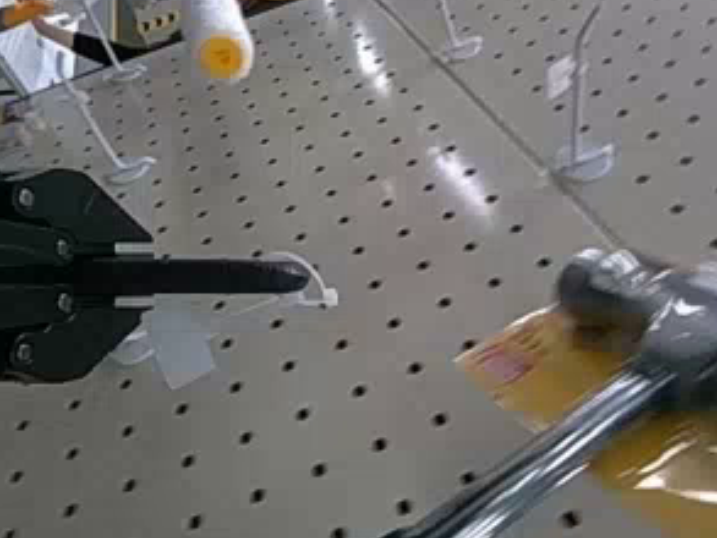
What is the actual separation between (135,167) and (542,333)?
0.35 m

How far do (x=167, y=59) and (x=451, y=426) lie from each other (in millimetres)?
484

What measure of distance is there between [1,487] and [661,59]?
48.3 centimetres

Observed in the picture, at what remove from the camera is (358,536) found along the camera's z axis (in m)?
0.21

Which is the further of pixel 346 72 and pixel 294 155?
pixel 346 72

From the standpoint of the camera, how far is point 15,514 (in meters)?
0.25

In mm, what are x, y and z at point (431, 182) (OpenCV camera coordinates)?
(47, -56, 342)

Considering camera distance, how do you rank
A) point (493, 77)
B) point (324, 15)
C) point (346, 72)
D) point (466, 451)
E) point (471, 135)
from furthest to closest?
point (324, 15) > point (346, 72) > point (493, 77) > point (471, 135) > point (466, 451)

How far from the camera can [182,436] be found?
10.21 inches

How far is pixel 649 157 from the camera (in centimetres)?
31.6

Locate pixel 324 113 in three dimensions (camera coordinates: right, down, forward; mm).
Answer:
(-27, -122, 419)

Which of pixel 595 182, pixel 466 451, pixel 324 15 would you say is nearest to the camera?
pixel 466 451

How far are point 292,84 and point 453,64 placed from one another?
0.14 m

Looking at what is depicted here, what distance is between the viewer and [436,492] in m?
0.22

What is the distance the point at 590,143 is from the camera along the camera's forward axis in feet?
1.10

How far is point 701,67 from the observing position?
36.0cm

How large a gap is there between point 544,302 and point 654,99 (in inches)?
7.31

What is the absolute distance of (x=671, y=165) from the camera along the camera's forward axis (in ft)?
1.01

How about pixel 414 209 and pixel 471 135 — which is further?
pixel 471 135

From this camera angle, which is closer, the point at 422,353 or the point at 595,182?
the point at 422,353

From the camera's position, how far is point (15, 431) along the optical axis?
28.2 cm

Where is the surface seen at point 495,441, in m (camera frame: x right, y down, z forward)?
(0.059, 0.074, 0.226)

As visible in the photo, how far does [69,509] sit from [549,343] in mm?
230
